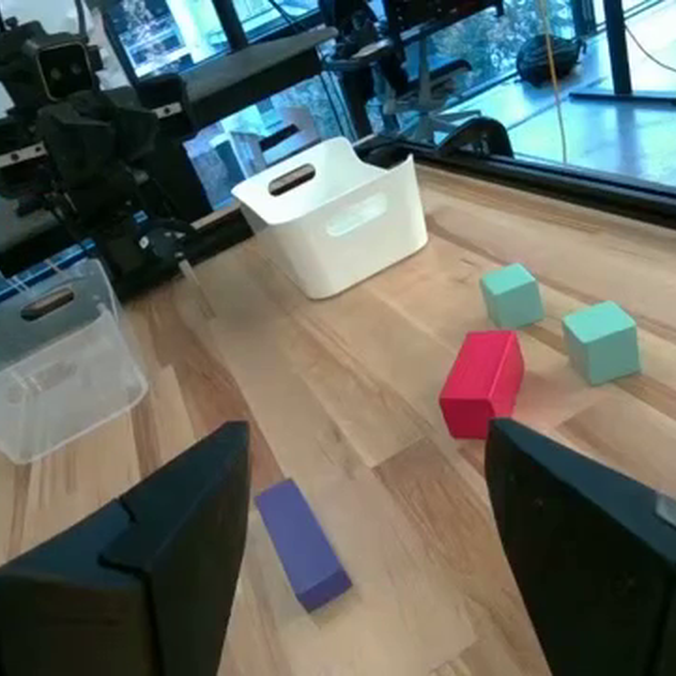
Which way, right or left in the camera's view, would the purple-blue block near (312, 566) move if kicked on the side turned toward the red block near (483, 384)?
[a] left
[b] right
a
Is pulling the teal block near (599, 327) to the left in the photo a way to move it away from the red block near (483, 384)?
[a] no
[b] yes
a
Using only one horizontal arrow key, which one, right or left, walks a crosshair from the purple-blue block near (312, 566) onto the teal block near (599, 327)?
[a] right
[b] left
a
